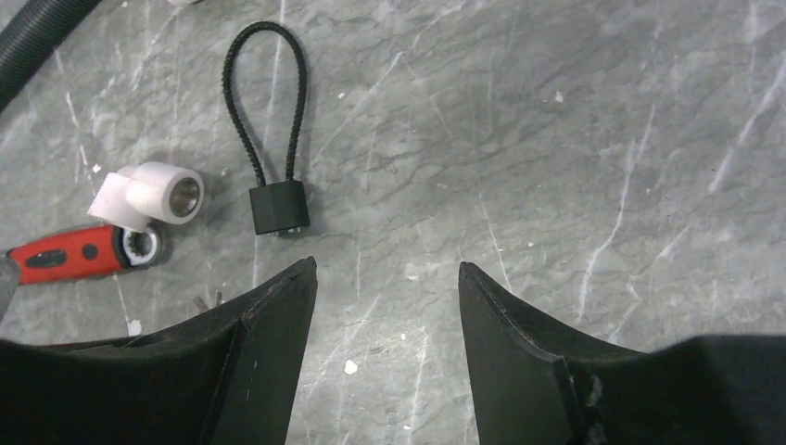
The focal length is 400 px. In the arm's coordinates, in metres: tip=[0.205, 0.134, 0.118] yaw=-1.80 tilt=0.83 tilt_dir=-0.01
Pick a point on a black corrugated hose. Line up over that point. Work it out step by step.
Black corrugated hose: at (28, 32)
Where the gripper would land: (433, 238)
Error right in the picture ≈ -0.287 m
Error up in the picture ≈ 0.144 m
Picture right, in the arm's axes = (cos(yaw), sin(yaw)) = (cos(-1.80), sin(-1.80)) = (-0.227, -0.974)
Picture up, in the arm's axes = (-sin(yaw), cos(yaw)) = (0.974, -0.227)
Move = error right · picture right + error up · picture up = -0.287 · (-0.227, -0.974) + 0.144 · (0.974, -0.227) = (0.205, 0.247) m
New position = tip + move = (0.205, 0.134) + (0.205, 0.247) = (0.410, 0.381) m
Distance to move = √(0.205² + 0.247²) = 0.321 m
Lined up before moving (within 0.02 m)? 0.321 ≥ 0.02, so no
